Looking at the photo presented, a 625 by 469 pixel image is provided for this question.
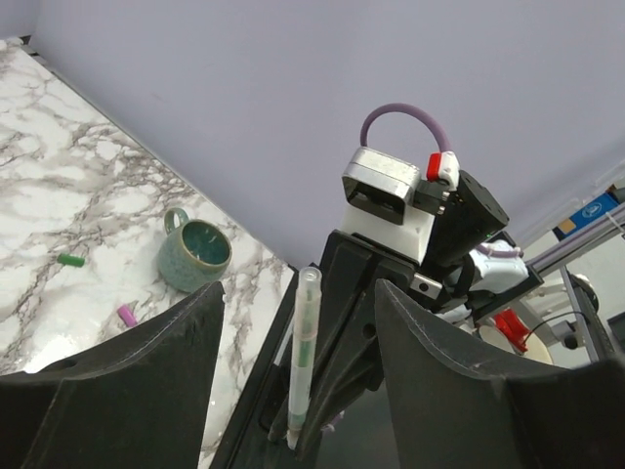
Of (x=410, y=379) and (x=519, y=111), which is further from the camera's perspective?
(x=519, y=111)

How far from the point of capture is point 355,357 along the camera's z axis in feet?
0.745

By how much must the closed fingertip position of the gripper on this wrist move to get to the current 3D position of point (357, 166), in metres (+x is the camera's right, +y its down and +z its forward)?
(0.031, -0.061, 0.074)

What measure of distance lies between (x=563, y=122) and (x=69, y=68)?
3.151 ft

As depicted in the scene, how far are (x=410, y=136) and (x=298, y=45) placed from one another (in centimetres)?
26.3

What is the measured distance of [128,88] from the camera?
0.781 meters

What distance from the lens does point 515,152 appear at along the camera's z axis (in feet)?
2.294

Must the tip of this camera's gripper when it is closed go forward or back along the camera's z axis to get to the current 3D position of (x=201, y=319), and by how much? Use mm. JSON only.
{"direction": "back", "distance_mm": 33}

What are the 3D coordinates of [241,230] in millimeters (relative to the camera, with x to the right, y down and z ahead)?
(-157, -19, 818)

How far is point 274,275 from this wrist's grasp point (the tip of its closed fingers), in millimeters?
658

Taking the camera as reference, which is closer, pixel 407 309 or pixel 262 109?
pixel 407 309

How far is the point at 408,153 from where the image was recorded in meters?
0.739

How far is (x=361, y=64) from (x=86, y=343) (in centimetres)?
61.0

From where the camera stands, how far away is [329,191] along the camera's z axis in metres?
0.807

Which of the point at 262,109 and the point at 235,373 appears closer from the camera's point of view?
the point at 235,373

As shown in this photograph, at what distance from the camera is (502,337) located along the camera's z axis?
40.81 inches

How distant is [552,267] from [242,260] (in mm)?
596

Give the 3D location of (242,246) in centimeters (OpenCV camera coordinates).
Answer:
(-14.9, 1.5, 78.8)

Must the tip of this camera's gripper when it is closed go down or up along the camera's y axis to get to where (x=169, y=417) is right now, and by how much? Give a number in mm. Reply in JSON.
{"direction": "down", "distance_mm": 25}

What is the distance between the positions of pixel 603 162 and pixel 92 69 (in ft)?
3.292

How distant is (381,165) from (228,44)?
0.609 metres

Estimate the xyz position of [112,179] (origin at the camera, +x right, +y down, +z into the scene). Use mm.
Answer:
(-356, -105, 669)

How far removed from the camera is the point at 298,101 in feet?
2.387

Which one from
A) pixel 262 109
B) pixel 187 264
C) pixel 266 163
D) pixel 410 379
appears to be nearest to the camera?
pixel 410 379

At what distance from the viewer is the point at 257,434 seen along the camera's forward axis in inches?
21.98

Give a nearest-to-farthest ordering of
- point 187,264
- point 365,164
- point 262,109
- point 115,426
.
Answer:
point 115,426
point 365,164
point 187,264
point 262,109

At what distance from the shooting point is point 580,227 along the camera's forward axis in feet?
2.510
